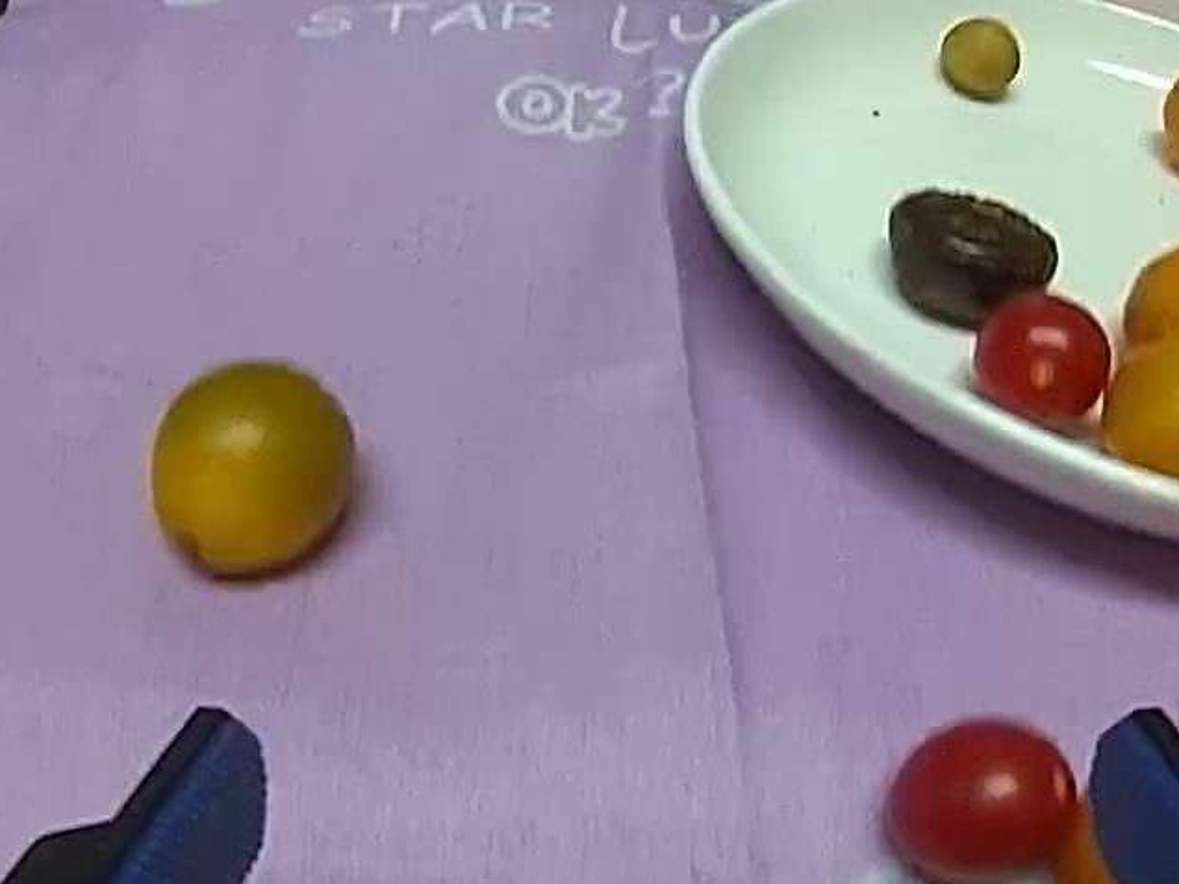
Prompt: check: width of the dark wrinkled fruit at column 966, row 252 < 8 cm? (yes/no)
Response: Yes.

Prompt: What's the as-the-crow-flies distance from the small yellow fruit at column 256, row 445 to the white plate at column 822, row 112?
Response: Roughly 21 cm.

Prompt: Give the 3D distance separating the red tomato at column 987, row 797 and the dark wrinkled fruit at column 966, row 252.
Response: Roughly 13 cm.

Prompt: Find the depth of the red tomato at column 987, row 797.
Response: Roughly 16 cm.

